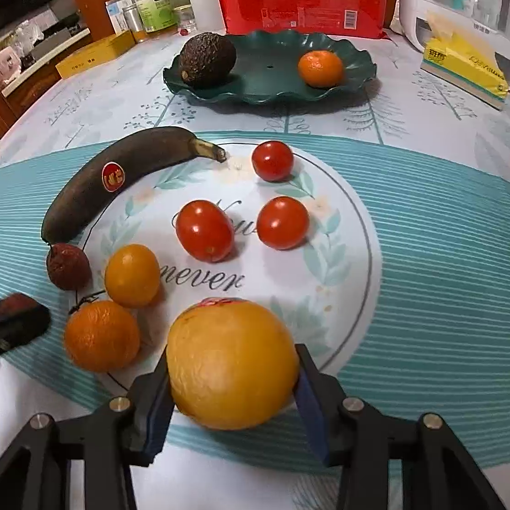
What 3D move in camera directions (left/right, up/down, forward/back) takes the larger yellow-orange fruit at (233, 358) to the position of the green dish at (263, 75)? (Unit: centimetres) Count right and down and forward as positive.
(3.1, -24.7, 15.9)
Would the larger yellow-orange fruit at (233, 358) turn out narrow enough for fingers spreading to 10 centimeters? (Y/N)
Y
